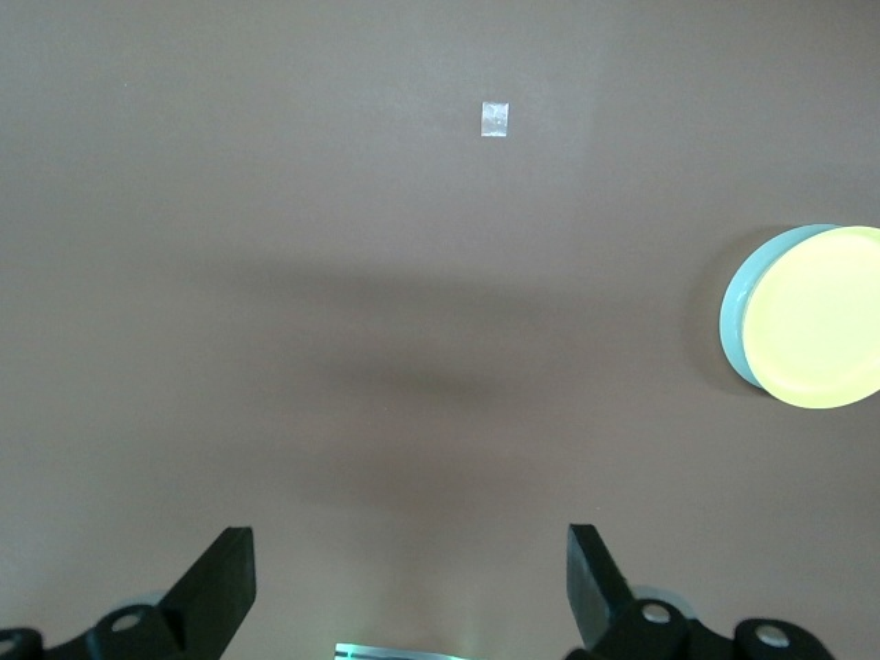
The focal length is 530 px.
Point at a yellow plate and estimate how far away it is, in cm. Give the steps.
Position in the image: (811, 322)
Endpoints: (811, 238), (811, 407)
Size in pixels = 407 - 238 = 169 px
True size ≈ 16.8 cm
Distance = focal length × true size / size in pixels = 530 × 16.8 / 169 = 52.7 cm
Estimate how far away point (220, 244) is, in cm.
52.4
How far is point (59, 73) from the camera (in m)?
0.477
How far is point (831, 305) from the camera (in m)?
0.499
